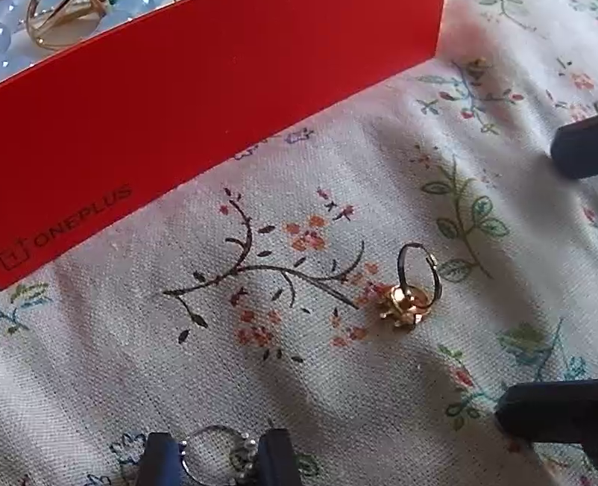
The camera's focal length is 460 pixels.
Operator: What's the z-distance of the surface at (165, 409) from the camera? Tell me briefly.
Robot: Roughly 119 millimetres from the viewpoint.
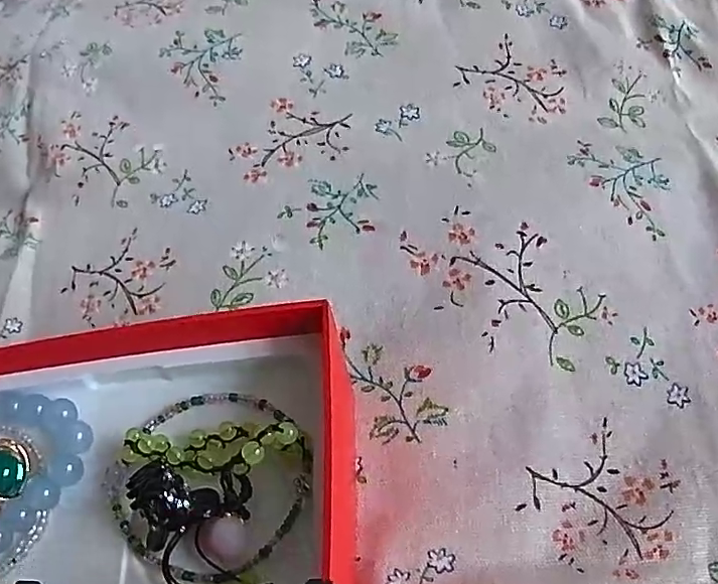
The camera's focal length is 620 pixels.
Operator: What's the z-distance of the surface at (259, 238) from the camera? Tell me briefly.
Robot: Roughly 267 millimetres from the viewpoint.
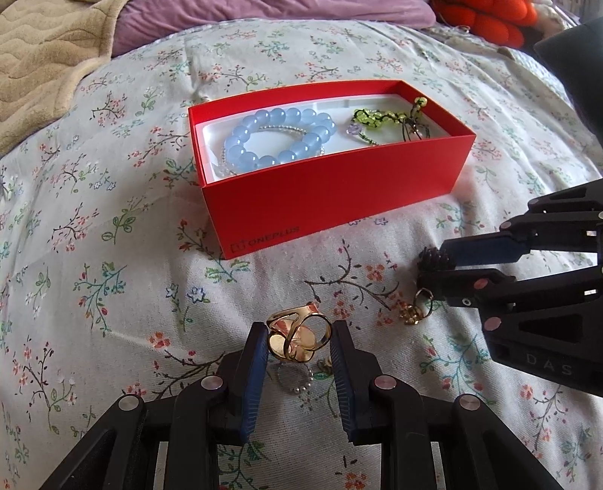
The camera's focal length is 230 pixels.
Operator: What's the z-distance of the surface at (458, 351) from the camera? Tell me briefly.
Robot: Roughly 129 millimetres from the viewpoint.
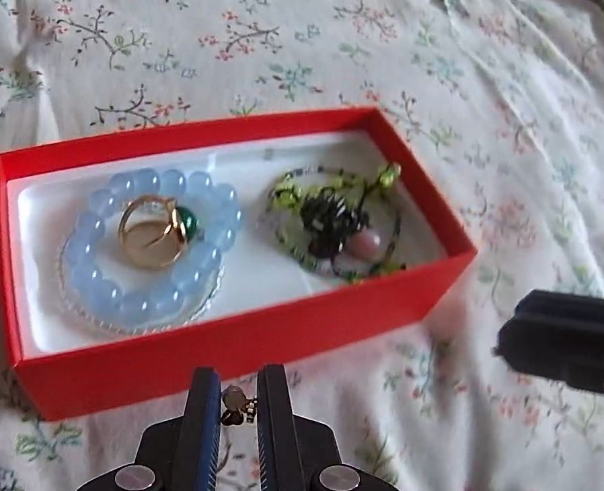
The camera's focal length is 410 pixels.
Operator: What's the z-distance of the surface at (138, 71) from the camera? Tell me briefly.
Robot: Roughly 287 millimetres from the viewpoint.
